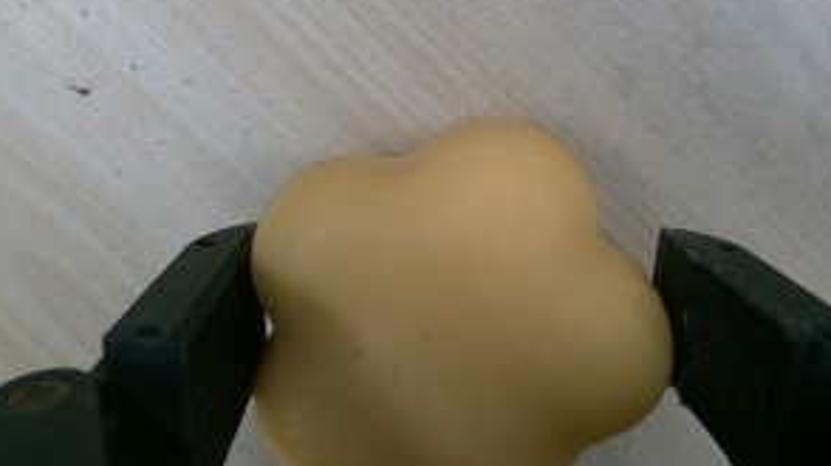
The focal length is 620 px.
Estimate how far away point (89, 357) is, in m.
0.126
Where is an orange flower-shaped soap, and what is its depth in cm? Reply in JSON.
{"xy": [467, 354], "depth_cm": 7.0}
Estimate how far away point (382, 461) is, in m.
0.075
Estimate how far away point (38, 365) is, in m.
0.126
